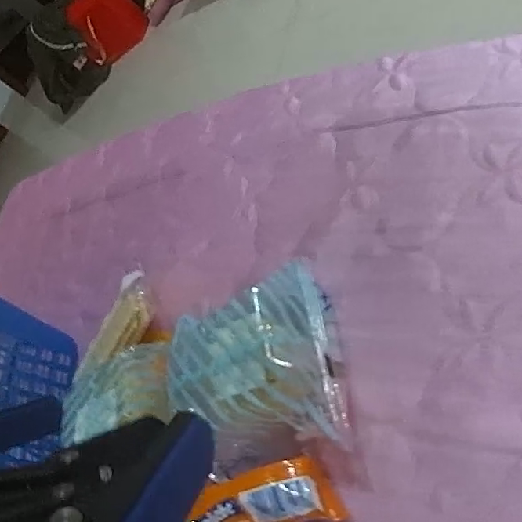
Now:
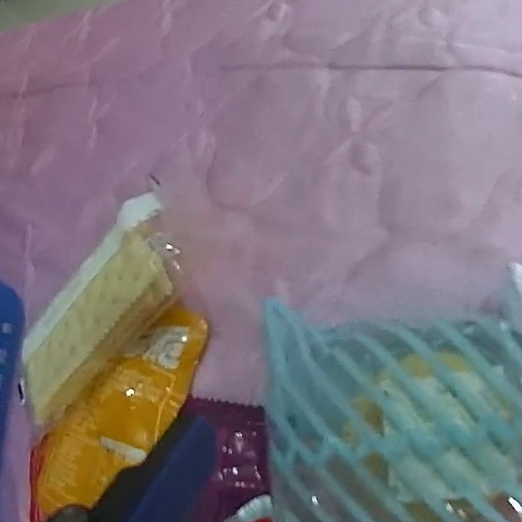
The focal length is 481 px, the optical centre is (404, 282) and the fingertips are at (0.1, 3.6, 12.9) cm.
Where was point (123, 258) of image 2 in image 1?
[124, 302]
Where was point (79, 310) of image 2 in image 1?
[103, 338]
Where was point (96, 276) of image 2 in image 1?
[110, 319]
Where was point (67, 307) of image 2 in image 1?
[96, 340]
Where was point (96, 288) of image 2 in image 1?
[111, 323]
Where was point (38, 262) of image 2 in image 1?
[83, 316]
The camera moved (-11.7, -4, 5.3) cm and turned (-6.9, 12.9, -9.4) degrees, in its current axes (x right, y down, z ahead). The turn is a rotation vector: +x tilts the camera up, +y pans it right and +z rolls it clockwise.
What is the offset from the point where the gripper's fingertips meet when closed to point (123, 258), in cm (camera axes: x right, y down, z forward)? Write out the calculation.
Same point in image 1: (124, 302)
Lens distortion: too large to triangulate
Depth by eye ~ 16.0 cm
Right of the camera ~ -10.7 cm
Down from the camera ~ -0.9 cm
From the fingertips = (right, down, depth) - fingertips = (-10.7, -0.9, 16.0) - (0.1, 3.6, 12.9) = (-10.8, -4.5, 3.1) cm
Would closing now pinch that exact spot? no
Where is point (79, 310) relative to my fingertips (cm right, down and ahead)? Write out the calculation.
Same point in image 1: (103, 338)
Lens distortion: too large to triangulate
Depth by eye ~ 15.7 cm
Right of the camera ~ -12.7 cm
Down from the camera ~ 1.1 cm
From the fingertips = (right, down, depth) - fingertips = (-12.7, 1.1, 15.7) - (0.1, 3.6, 12.9) = (-12.8, -2.5, 2.8) cm
Would closing now pinch that exact spot? no
